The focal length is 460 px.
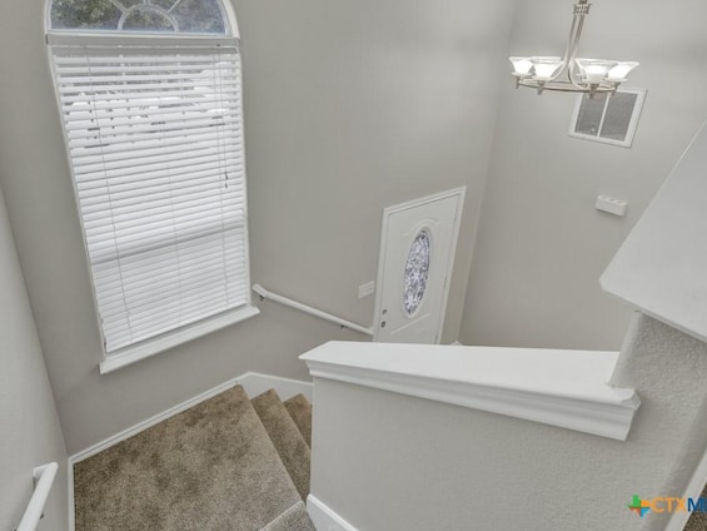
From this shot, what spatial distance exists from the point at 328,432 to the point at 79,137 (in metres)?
1.67

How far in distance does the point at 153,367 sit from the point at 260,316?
2.43 feet

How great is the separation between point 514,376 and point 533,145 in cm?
340

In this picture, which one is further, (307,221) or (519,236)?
(519,236)

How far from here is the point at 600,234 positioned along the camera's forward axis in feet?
11.8

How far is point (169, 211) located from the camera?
2436mm

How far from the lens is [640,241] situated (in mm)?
624

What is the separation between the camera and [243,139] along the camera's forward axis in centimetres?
255

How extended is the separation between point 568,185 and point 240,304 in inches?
106

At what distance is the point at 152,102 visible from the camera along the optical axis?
2.17 meters

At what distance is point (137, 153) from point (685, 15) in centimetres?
329

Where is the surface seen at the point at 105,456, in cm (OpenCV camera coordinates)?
(-145, 111, 265)

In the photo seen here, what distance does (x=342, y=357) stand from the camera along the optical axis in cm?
150

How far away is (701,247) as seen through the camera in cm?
57

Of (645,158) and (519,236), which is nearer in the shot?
(645,158)

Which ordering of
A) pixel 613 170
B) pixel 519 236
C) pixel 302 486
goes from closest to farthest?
pixel 302 486 → pixel 613 170 → pixel 519 236

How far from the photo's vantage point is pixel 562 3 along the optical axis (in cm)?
340

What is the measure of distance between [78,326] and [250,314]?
3.26ft

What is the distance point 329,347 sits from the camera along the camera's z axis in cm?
171

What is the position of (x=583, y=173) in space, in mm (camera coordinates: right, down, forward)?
(1758, -704, 3589)

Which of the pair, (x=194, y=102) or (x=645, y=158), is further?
(x=645, y=158)

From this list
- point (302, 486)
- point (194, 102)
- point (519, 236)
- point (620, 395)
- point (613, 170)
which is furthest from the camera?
point (519, 236)

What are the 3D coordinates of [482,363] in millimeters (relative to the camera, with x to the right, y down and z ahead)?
(279, 214, 1013)
